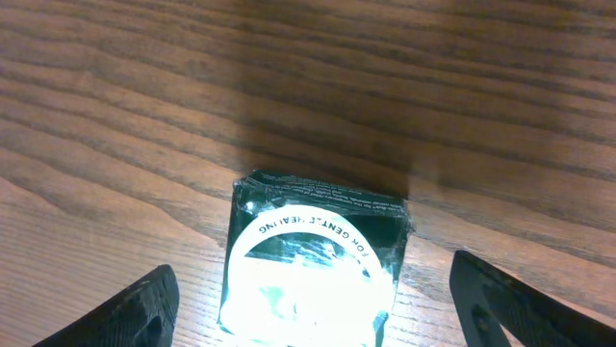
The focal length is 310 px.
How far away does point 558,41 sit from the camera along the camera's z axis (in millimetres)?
106

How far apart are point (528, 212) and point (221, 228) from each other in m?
0.124

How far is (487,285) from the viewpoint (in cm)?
7.6

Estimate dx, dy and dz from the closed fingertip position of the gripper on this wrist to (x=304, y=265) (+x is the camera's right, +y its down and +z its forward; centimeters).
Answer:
(0.0, -0.5, 0.6)

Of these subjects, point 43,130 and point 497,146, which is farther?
point 43,130

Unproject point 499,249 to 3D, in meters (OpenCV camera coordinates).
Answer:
(0.075, 0.030, 0.120)

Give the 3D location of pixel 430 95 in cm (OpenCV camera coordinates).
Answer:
(4.7, -2.8, 11.6)

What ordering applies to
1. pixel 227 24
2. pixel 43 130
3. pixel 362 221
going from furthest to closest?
pixel 43 130 → pixel 227 24 → pixel 362 221

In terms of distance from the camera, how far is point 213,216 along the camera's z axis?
0.141 metres

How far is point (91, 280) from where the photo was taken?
159 mm

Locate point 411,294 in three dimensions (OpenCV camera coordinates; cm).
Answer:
(4.4, 5.1, 13.0)

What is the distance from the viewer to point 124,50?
0.445 ft

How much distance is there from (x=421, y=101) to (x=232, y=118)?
0.076m

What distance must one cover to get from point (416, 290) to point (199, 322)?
103 mm

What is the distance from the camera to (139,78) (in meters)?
0.136

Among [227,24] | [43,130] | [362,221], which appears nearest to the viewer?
[362,221]

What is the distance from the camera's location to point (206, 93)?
0.132 m

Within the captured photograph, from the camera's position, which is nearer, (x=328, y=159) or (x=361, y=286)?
(x=361, y=286)

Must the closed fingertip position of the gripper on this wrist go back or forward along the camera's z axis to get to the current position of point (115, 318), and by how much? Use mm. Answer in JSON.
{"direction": "back", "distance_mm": 29}

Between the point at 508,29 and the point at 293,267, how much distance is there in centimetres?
11.0

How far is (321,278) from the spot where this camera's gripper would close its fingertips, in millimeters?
8

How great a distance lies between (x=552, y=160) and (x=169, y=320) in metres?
0.140

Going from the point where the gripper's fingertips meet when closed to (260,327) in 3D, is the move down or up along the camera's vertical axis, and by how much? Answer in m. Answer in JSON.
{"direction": "down", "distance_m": 0.018}

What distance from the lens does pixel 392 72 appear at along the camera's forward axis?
0.385 feet

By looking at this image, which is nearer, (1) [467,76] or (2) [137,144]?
(1) [467,76]

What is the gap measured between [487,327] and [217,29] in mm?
137

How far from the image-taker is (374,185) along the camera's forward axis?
12.5cm
